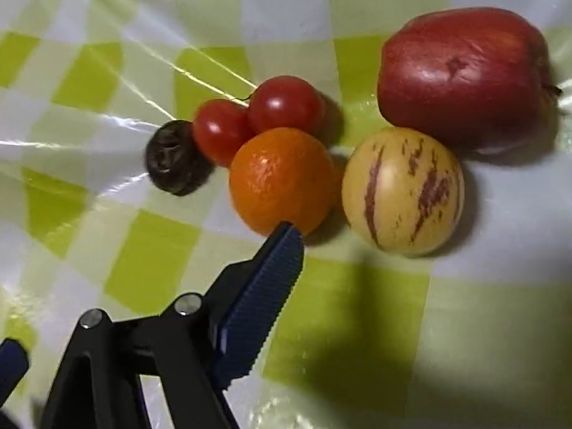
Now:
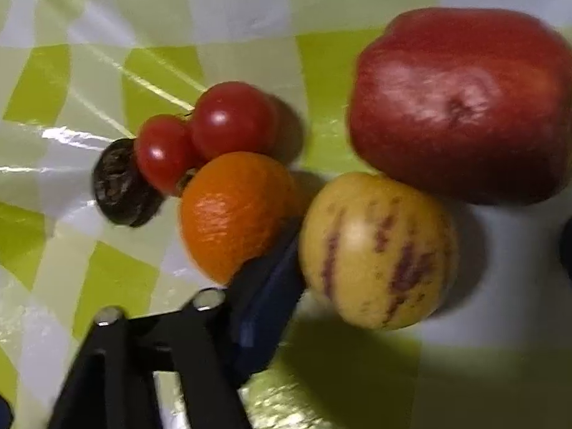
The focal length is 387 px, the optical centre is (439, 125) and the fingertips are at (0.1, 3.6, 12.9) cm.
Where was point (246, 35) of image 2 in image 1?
[293, 39]
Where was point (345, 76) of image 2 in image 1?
[374, 65]
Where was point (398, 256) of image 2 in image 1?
[425, 178]
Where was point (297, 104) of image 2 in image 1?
[334, 96]
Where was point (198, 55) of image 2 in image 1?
[247, 55]
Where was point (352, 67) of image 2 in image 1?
[380, 50]
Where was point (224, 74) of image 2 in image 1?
[273, 70]
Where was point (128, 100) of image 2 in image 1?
[179, 93]
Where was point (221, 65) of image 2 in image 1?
[269, 63]
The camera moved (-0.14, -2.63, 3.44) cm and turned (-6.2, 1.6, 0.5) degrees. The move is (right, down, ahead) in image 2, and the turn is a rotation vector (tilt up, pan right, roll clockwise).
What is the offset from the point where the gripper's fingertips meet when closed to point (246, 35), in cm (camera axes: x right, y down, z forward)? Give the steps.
Match in image 1: (293, 39)
Lens distortion: significant, but it mostly cancels in the depth
Corrected for the turn = (293, 39) rotated by (6.2, -1.6, -0.5) degrees = (275, -6)
Disparity in y = -6 - 35 = -41 px
Pixels from centre = -6 - 125 = -131 px
Depth = (focal length · move down - pixels from centre · move ahead) / disparity = (387 · (-2.63) - (-131) · 3.44) / (-41) = (-1017.81 - (-450.64)) / (-41) = -567.17 / (-41) = 13.8 cm
Right of the camera ≈ -7.7 cm
Down from the camera ≈ -3.7 cm
From the fingertips = (right, down, depth) - fingertips = (-7.7, -3.7, 13.8) - (0.1, 3.6, 12.9) = (-7.8, -7.3, 0.9) cm
Between the fingers? no
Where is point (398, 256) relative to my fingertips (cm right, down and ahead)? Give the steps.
Match in image 1: (425, 178)
Lens distortion: small
Corrected for the turn = (425, 178) rotated by (6.2, -1.6, -0.5) degrees = (415, 136)
Disparity in y = 136 - 256 = -120 px
Pixels from centre = 136 - 125 = 11 px
Depth = (focal length · move down - pixels from centre · move ahead) / disparity = (387 · (-2.63) - 11 · 3.44) / (-120) = (-1017.81 - 37.84) / (-120) = -1055.65 / (-120) = 8.8 cm
Right of the camera = (x - centre x) · depth / focal length = (398 - 439) · 8.8 / 387 = -0.9 cm
Down from the camera = (y - centre y) · depth / focal length = (256 - 125) · 8.8 / 387 = 3.0 cm
From the fingertips = (right, down, depth) - fingertips = (-0.9, 3.0, 8.8) - (0.1, 3.6, 12.9) = (-1.0, -0.6, -4.1) cm
Between the fingers? maybe
